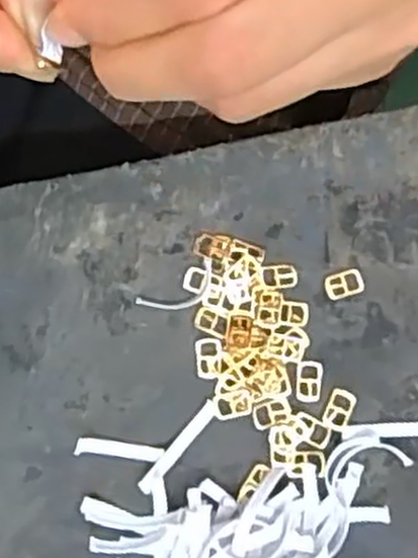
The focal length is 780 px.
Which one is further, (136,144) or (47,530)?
(136,144)

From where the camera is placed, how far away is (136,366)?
0.376m

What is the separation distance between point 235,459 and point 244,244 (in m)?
0.100

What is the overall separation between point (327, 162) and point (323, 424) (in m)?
0.127

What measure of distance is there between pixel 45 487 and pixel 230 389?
3.79 inches

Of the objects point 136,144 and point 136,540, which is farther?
point 136,144

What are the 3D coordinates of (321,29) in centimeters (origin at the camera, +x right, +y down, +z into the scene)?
(2.3, -5.0, 15.3)

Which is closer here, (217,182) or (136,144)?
(217,182)

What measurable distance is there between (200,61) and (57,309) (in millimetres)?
245

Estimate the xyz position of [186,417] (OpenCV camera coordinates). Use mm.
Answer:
(-11, 64, 374)

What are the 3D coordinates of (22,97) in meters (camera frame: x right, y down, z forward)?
(-0.116, -0.113, 0.473)

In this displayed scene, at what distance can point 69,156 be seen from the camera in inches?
18.63

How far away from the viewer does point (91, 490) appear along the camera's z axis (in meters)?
0.369

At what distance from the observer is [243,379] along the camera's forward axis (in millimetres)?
376

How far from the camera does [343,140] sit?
0.396 metres

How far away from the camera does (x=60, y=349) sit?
0.375 meters

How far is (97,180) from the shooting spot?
0.384 metres

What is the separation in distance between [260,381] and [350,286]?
2.51 inches

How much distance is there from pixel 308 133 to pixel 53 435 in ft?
0.635

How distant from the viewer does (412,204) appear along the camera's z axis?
15.51 inches

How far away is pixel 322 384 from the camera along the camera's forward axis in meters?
0.380
